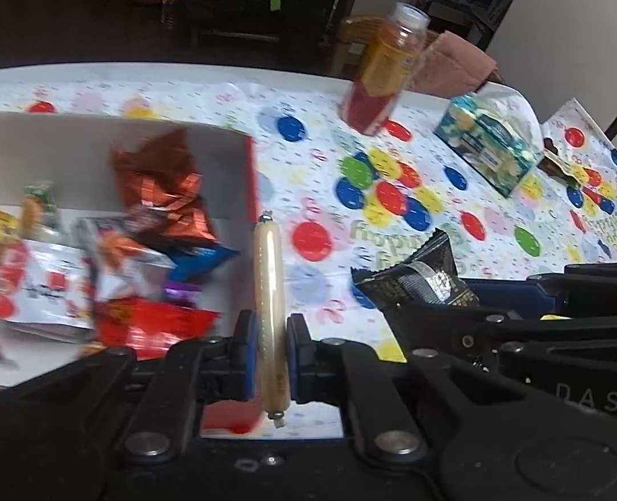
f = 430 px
The camera's distance to the tissue box at 488,143 comes out to 0.565 meters.
As far as I can tell, the snack box at 247,182 is 0.309 meters from the camera.
Between the white-and-red packet at 42,285 and the balloon-print tablecloth at 397,200, the one that lies farther from the camera is the balloon-print tablecloth.
distance from the red packet at 153,322 to the white-and-red packet at 42,285 is roughly 0.093 meters
Looking through the camera, the red packet at 153,322 is about 0.260 meters away.
The depth of the crumpled copper foil bag at 161,188 minus the depth of the sausage stick at 269,285 comes out to 0.143 meters.
The camera's distance to the orange drink bottle at 383,78 comes out to 0.494 meters.
